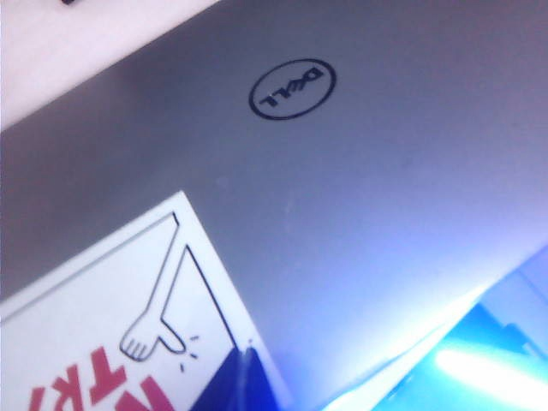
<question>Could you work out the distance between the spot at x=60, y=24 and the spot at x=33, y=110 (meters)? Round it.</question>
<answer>0.06 m</answer>
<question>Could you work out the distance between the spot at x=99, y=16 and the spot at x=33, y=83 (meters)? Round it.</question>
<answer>0.06 m</answer>
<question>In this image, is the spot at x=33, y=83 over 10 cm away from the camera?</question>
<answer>yes</answer>
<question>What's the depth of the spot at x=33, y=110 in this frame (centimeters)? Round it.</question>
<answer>24 cm</answer>
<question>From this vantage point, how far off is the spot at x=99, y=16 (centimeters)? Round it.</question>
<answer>25 cm</answer>
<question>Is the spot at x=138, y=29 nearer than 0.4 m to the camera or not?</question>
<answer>yes</answer>
